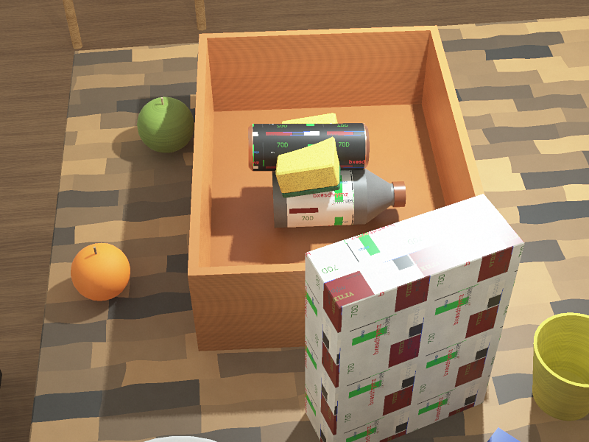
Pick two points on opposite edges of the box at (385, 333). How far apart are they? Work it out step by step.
Real size ≈ 19.0 cm
Edge pixels: (305, 360), (512, 292)
Size in pixels = √((512 − 305)² + (360 − 292)²) = 218 px
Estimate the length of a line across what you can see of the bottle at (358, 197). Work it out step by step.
Real size ≈ 15.2 cm
Edge pixels: (273, 199), (405, 196)
Size in pixels = √((405 − 273)² + (199 − 196)²) = 132 px
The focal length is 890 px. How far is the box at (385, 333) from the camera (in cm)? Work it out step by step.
Distance from the camera = focal length × real size / size in pixels = 890 × 19.0 / 218 = 77.6 cm
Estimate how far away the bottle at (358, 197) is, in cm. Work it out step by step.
Distance from the camera = focal length × real size / size in pixels = 890 × 15.2 / 132 = 102.5 cm
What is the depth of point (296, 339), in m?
0.915
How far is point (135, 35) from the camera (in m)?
2.713
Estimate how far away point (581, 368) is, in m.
0.883
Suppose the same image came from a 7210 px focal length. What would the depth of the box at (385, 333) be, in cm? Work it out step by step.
Distance from the camera = focal length × real size / size in pixels = 7210 × 19.0 / 218 = 628.4 cm
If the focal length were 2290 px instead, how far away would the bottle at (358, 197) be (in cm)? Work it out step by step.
Distance from the camera = focal length × real size / size in pixels = 2290 × 15.2 / 132 = 263.7 cm
